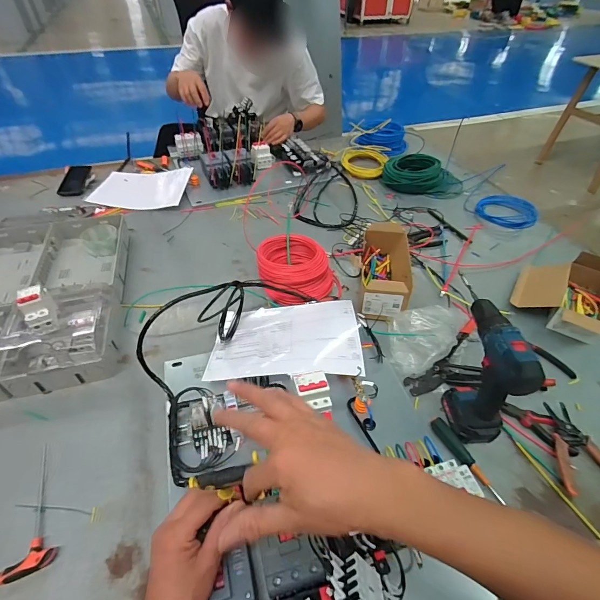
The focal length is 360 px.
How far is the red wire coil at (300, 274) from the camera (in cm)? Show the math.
Opposite edges: (257, 269), (332, 270)
Actual size across the view ≈ 18.4 cm
Size in the image = √((332 − 257)² + (270 − 269)²) = 75 px
Depth = focal length × actual size ÷ size in the image = 360 × 18.4 ÷ 75 = 88.3 cm
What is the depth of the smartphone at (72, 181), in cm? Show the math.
Opposite edges: (57, 194), (91, 167)
Actual size across the view ≈ 14.8 cm
Size in the image = √((91 − 57)² + (194 − 167)²) = 43 px
Depth = focal length × actual size ÷ size in the image = 360 × 14.8 ÷ 43 = 123.9 cm
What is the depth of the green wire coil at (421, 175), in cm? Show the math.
Opposite edges: (381, 176), (462, 185)
Actual size across the view ≈ 27.5 cm
Size in the image = √((462 − 381)² + (185 − 176)²) = 81 px
Depth = focal length × actual size ÷ size in the image = 360 × 27.5 ÷ 81 = 122.2 cm
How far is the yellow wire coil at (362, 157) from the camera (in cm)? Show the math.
Opposite edges: (340, 159), (385, 164)
Actual size across the view ≈ 16.6 cm
Size in the image = √((385 − 340)² + (164 − 159)²) = 45 px
Depth = focal length × actual size ÷ size in the image = 360 × 16.6 ÷ 45 = 132.8 cm
